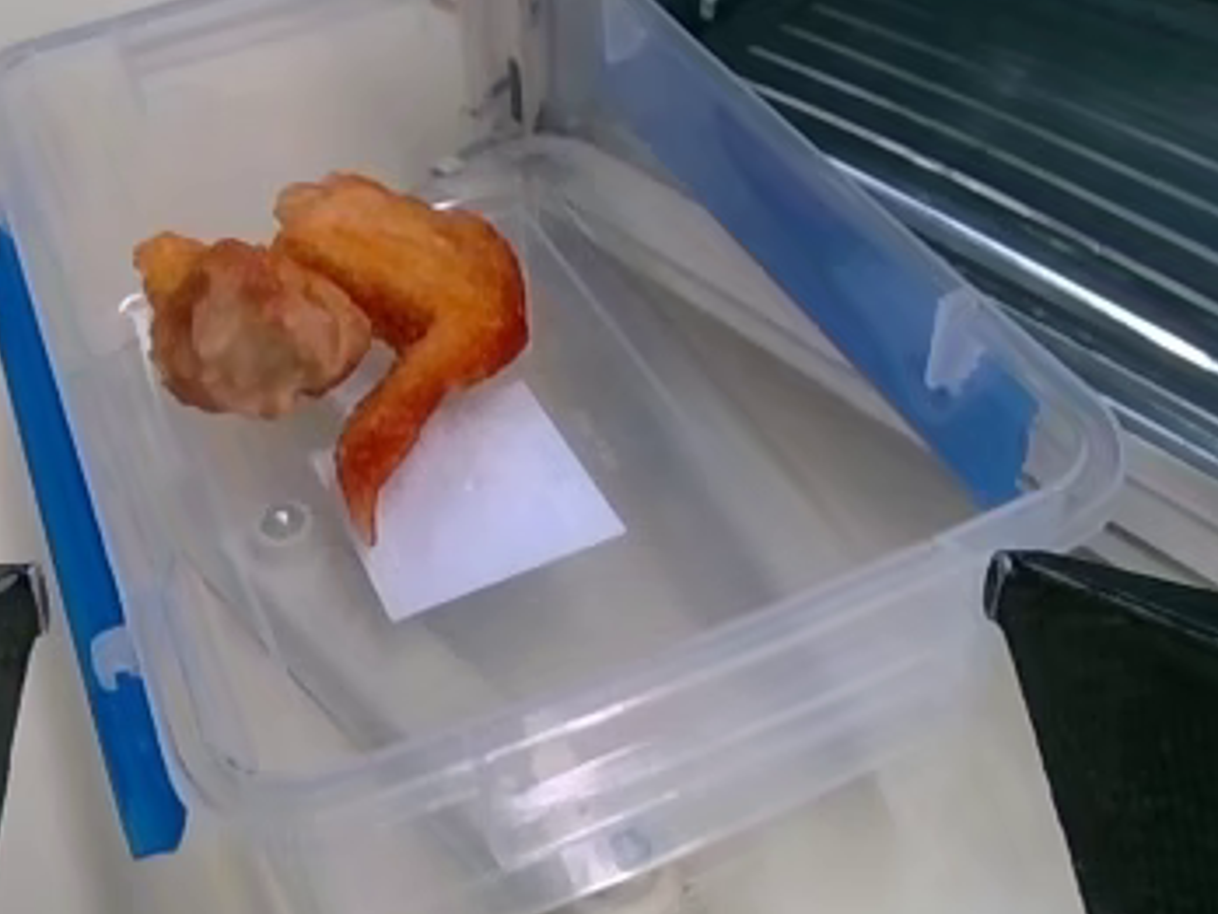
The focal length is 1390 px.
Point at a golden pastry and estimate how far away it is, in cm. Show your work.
Pixel: (327, 316)
Opposite edges: (150, 322), (374, 337)
Size in pixels = √((374 − 150)² + (337 − 322)²) = 225 px
Physical size ≈ 4.7 cm
Distance = focal length × physical size ÷ size in pixels = 1390 × 4.7 ÷ 225 = 29.0 cm
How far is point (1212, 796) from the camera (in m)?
0.07
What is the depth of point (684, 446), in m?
0.32
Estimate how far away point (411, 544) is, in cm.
30.0
